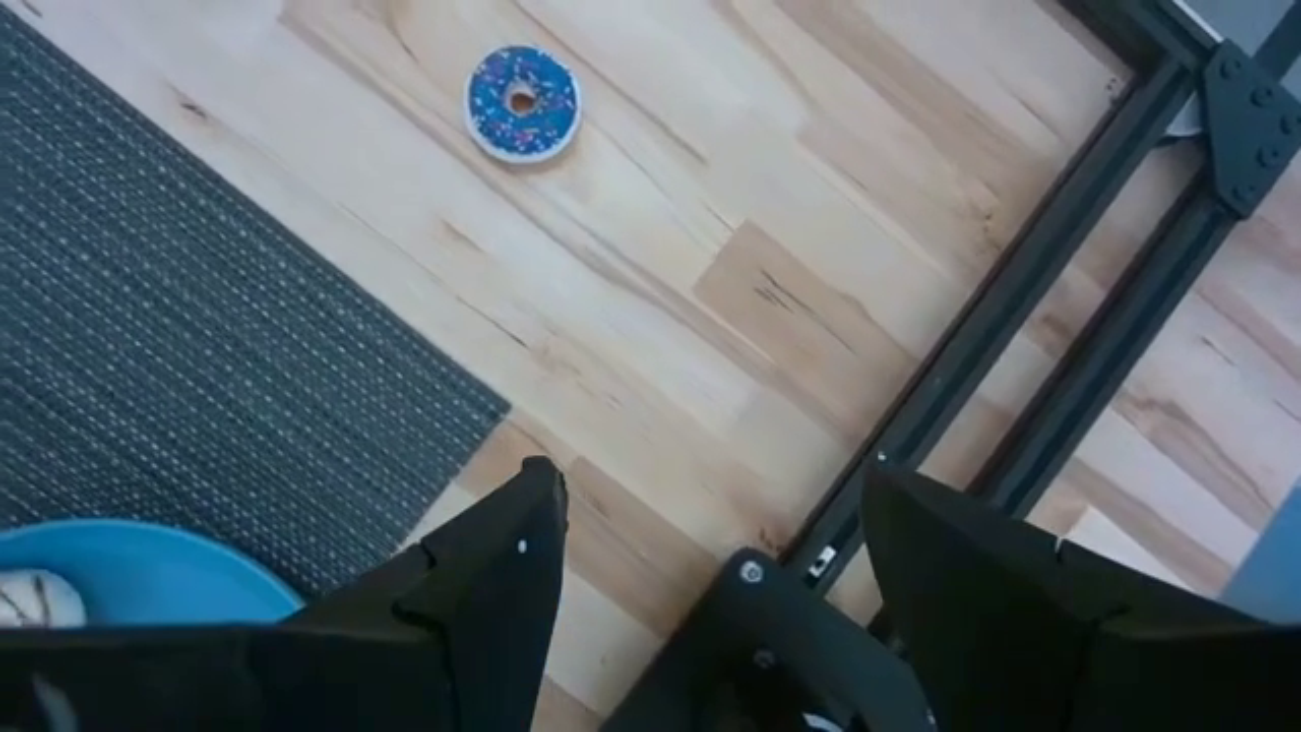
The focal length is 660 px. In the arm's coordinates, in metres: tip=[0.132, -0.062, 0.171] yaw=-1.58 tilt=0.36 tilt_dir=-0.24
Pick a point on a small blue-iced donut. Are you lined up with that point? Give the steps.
Small blue-iced donut: pixel (521, 88)
Where the gripper would land: (642, 407)
Gap right in the image ≈ -0.052 m
Gap up in the image ≈ 0.136 m
Image right, in the arm's axes = (cos(yaw), sin(yaw)) = (cos(-1.58), sin(-1.58)) = (-0.009, -1.000)
Image up, in the arm's axes = (-sin(yaw), cos(yaw)) = (1.000, -0.009)
Move = gap right × image right + gap up × image up = -0.052 × (-0.009, -1.000) + 0.136 × (1.000, -0.009) = (0.136, 0.051) m
Target = tip + move = (0.132, -0.062) + (0.136, 0.051) = (0.268, -0.011) m
Length of the move = √(0.136² + 0.051²) = 0.145 m
Lined up (within 0.02 m)? 0.145 ≥ 0.02, so no
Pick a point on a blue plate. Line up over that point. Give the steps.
Blue plate: pixel (151, 572)
Where the gripper would land: (642, 407)
Gap right in the image ≈ -0.200 m
Gap up in the image ≈ -0.066 m
Image right, in the arm's axes = (cos(yaw), sin(yaw)) = (cos(-1.58), sin(-1.58)) = (-0.009, -1.000)
Image up, in the arm's axes = (-sin(yaw), cos(yaw)) = (1.000, -0.009)
Move = gap right × image right + gap up × image up = -0.200 × (-0.009, -1.000) + (-0.066) × (1.000, -0.009) = (-0.064, 0.201) m
Target = tip + move = (0.132, -0.062) + (-0.064, 0.201) = (0.068, 0.139) m
Length of the move = √((-0.064)² + 0.201²) = 0.211 m
Lined up before the move (within 0.02 m)? 0.211 ≥ 0.02, so no
